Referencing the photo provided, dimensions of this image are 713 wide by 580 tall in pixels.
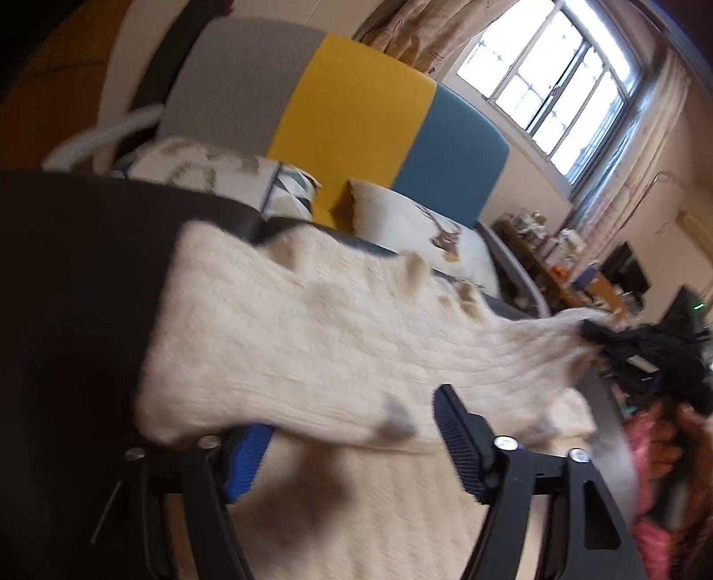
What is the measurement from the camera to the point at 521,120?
3.124 ft

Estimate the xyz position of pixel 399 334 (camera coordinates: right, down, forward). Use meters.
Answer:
(0.033, 0.017, 0.207)

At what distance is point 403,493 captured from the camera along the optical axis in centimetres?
13.0

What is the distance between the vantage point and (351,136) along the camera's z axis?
26.47 inches

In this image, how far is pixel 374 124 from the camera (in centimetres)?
66.0

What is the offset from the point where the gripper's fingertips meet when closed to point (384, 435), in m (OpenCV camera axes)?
(0.016, 0.031, 0.006)

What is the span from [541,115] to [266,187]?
1.469m

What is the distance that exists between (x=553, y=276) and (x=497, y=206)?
0.478 m

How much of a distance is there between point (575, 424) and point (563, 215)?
5.336ft

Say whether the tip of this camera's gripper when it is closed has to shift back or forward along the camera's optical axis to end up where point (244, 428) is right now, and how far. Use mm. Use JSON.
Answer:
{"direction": "back", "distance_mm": 41}

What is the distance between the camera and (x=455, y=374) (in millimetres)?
210

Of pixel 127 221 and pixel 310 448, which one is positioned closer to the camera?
pixel 310 448

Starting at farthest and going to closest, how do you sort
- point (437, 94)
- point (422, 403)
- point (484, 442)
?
1. point (437, 94)
2. point (422, 403)
3. point (484, 442)

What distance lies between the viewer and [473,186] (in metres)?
0.841

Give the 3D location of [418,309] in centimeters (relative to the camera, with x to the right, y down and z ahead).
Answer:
(5.9, -0.2, 25.1)

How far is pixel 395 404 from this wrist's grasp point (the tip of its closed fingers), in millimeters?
40

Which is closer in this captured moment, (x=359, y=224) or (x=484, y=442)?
(x=484, y=442)

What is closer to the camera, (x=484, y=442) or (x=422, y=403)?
(x=484, y=442)

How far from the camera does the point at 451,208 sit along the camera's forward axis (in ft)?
2.860

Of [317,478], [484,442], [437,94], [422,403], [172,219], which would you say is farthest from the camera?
[437,94]

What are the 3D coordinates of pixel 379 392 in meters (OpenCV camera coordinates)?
(0.014, 0.047, 0.156)

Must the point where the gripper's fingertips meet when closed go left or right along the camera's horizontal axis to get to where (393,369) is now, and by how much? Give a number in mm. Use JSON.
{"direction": "right", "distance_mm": 25}

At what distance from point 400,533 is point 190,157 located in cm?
68.7

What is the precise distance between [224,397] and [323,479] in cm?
6.5

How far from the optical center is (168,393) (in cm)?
8.5

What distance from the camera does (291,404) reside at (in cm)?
11.7
